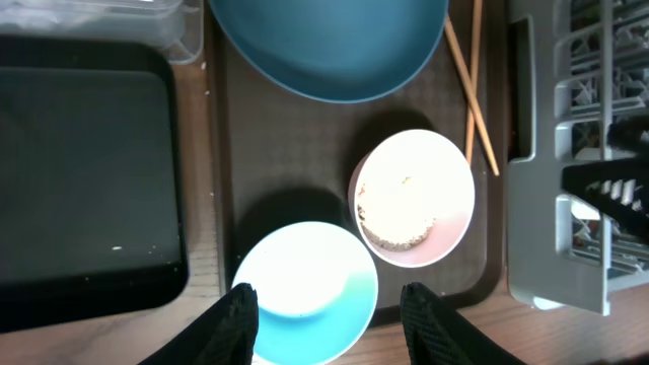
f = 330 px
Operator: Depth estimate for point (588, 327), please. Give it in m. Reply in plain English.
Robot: The camera is 0.433 m from point (588, 327).
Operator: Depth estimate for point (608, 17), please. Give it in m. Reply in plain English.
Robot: The camera is 0.274 m from point (608, 17).
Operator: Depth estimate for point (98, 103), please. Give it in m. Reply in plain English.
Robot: The camera is 0.248 m from point (98, 103).
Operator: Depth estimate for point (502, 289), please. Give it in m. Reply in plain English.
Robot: The camera is 0.384 m from point (502, 289).
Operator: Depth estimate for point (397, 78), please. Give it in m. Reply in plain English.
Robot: The camera is 0.280 m from point (397, 78).
